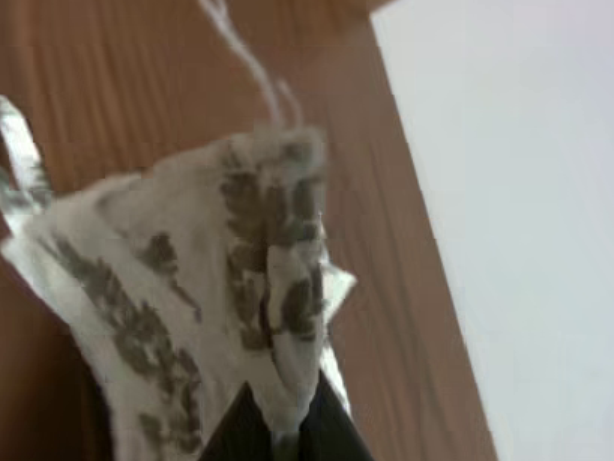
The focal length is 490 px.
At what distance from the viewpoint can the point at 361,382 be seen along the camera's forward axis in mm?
324

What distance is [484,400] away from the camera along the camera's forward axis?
17.50 inches

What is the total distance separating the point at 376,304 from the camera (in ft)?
1.182

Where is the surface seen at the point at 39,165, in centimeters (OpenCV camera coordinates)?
(-11.0, -2.6, 19.2)

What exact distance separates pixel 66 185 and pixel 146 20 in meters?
0.114

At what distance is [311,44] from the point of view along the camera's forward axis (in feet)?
1.274

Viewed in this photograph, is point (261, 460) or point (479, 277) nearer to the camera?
point (261, 460)

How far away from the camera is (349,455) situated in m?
0.064

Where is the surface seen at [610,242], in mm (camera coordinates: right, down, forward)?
(232, 9, 388)

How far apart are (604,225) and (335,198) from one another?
0.212 metres

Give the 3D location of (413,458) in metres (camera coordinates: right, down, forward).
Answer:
(0.073, 0.159, 0.346)

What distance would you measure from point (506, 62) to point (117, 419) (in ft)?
1.327

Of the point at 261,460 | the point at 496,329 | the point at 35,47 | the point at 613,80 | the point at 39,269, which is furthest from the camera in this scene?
the point at 496,329

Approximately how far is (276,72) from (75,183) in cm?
18.2

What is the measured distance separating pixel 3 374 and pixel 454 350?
0.359 metres

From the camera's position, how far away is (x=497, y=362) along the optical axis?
0.437m

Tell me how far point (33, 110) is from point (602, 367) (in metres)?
0.427

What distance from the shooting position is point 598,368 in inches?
15.57

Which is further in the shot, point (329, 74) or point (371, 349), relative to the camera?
point (329, 74)

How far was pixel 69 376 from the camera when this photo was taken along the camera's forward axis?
0.600ft

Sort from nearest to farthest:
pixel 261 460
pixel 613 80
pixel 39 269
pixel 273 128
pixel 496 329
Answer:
pixel 261 460 < pixel 39 269 < pixel 273 128 < pixel 613 80 < pixel 496 329

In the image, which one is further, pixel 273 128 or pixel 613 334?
pixel 613 334

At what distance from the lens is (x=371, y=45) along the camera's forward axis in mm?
475
